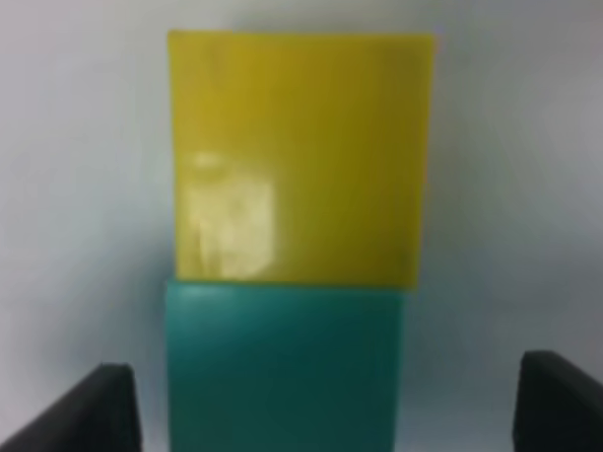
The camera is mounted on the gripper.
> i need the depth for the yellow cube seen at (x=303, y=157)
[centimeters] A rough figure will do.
Roughly 10cm.
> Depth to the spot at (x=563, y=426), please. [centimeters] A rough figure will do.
Around 10cm.
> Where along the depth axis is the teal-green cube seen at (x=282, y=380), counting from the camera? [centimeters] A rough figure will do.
Approximately 11cm.
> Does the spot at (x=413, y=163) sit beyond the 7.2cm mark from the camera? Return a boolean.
true
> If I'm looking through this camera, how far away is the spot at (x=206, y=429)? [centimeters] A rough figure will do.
Around 11cm.
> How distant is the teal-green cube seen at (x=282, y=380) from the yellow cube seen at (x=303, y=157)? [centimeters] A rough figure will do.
Looks like 4cm.
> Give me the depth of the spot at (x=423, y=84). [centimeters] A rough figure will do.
Roughly 10cm.
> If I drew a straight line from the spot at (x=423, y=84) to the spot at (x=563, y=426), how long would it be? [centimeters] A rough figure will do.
About 6cm, straight-line.
